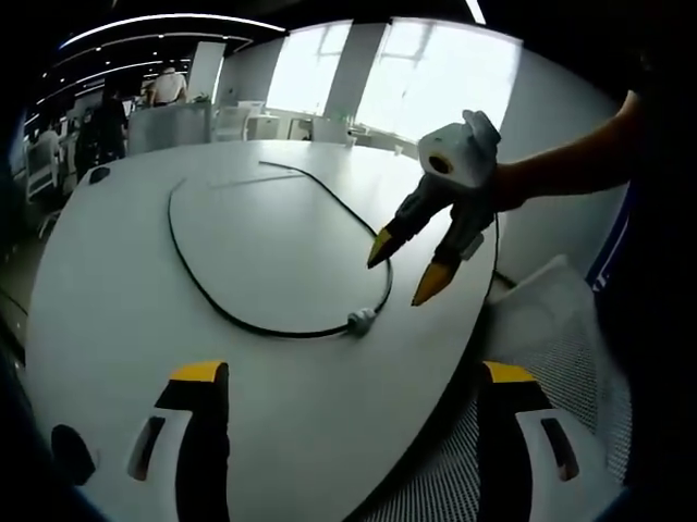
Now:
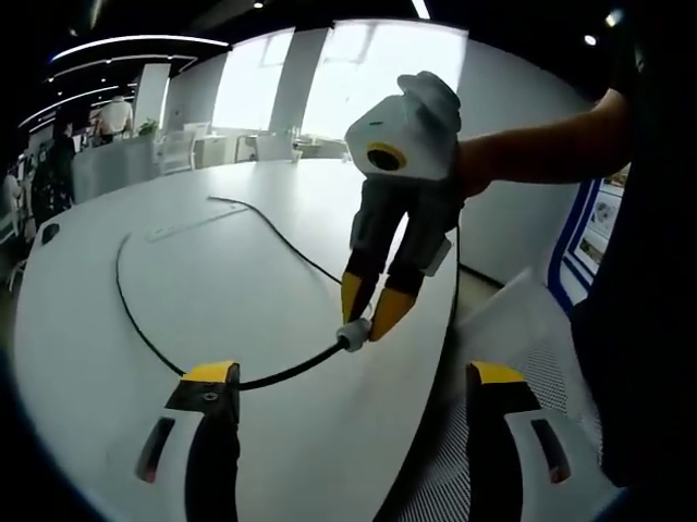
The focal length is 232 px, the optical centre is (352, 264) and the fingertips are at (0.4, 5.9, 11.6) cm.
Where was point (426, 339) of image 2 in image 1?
[462, 311]
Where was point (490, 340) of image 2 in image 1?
[524, 317]
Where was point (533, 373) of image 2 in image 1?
[564, 351]
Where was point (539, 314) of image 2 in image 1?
[571, 295]
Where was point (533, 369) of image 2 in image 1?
[564, 347]
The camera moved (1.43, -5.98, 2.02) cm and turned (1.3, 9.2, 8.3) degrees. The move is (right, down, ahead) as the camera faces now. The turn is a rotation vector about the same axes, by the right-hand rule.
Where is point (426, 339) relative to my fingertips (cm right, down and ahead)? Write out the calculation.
Match in image 1: (462, 311)
Lens distortion: too large to triangulate
Depth by eye: about 33.4 cm
Right of the camera: about 11.5 cm
Down from the camera: about 11.8 cm
Offset = (right, down, depth) - fingertips = (11.5, 11.8, 33.4) - (0.4, 5.9, 11.6) = (11.1, 5.9, 21.8) cm
Would the fingertips close on that exact spot? no
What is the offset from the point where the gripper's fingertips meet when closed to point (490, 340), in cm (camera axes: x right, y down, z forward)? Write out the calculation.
Match in image 1: (524, 317)
Lens distortion: too large to triangulate
Depth by eye: about 28.6 cm
Right of the camera: about 20.5 cm
Down from the camera: about 11.4 cm
Offset = (right, down, depth) - fingertips = (20.5, 11.4, 28.6) - (0.4, 5.9, 11.6) = (20.1, 5.5, 17.0) cm
Would the fingertips close on that exact spot? no
